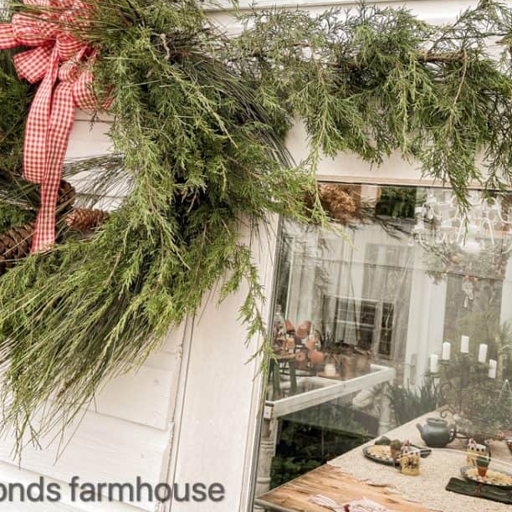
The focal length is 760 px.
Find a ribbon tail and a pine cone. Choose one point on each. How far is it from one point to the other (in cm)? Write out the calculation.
Ribbon tail: at (53, 164), depth ≈ 115.4 cm
Pine cone: at (1, 250), depth ≈ 112.0 cm
Difference in the image plane ≈ 14.3 cm
Depth difference = 115.4 - 112.0 = 3.4 cm
Total distance = √(difference in the image plane² + depth difference²) = √(14.3² + 3.4²) = 14.7 cm
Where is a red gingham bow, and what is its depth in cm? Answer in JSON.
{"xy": [52, 72], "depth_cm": 117.6}
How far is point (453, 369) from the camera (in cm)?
107.9
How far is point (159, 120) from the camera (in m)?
1.005
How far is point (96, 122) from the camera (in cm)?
132.5
